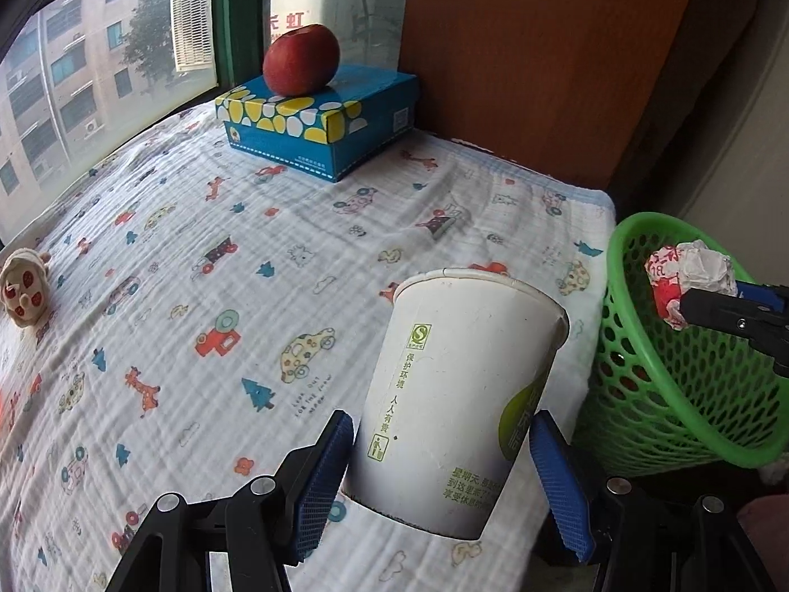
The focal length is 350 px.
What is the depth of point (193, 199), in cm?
30.9
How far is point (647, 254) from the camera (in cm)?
33.4
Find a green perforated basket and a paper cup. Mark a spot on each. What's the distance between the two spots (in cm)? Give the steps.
Green perforated basket: at (671, 400), depth ≈ 18.1 cm
Paper cup: at (472, 342), depth ≈ 10.4 cm
Difference across the image ≈ 14.2 cm
Depth difference = 18.1 - 10.4 = 7.7 cm
Distance = sqrt(difference across the image^2 + depth difference^2) = sqrt(14.2^2 + 7.7^2) = 16.2 cm
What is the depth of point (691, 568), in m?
0.049
